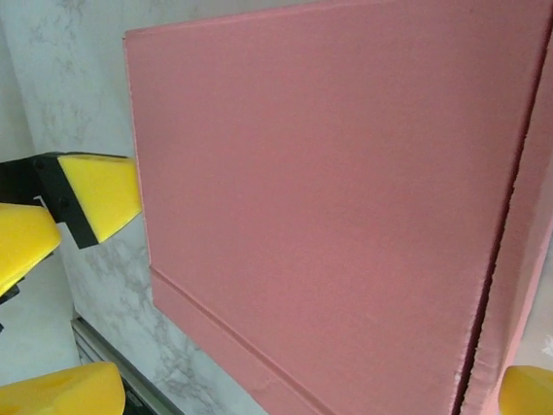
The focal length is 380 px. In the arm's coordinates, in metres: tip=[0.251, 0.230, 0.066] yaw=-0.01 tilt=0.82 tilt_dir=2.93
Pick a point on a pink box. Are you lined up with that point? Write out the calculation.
Pink box: at (355, 162)
Going straight down, the gripper lands at: (379, 343)
Error right in the picture ≈ -0.011 m
Error up in the picture ≈ 0.050 m
Picture right, in the arm's axes = (cos(yaw), sin(yaw)) = (cos(-0.01), sin(-0.01)) = (1.000, -0.010)
Picture up, in the arm's axes = (-sin(yaw), cos(yaw)) = (0.010, 1.000)
Move = error right × picture right + error up × picture up = -0.011 × (1.000, -0.010) + 0.050 × (0.010, 1.000) = (-0.010, 0.050) m
Target = tip + move = (0.251, 0.230) + (-0.010, 0.050) = (0.241, 0.280) m
Distance to move = √((-0.010)² + 0.050²) = 0.051 m
Lined up (within 0.02 m)? 0.051 ≥ 0.02, so no
